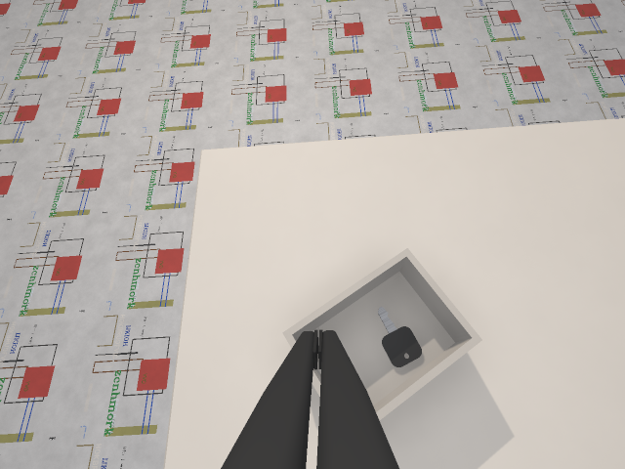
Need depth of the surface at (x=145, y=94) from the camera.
1453 mm

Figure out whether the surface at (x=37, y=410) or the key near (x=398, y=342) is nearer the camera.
the key near (x=398, y=342)

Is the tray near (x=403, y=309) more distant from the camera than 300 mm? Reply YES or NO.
NO

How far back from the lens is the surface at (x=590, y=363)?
230 mm

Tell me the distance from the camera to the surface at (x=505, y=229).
276 mm

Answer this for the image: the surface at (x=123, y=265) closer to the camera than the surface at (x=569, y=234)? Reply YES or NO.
NO

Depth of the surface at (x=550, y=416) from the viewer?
221 mm

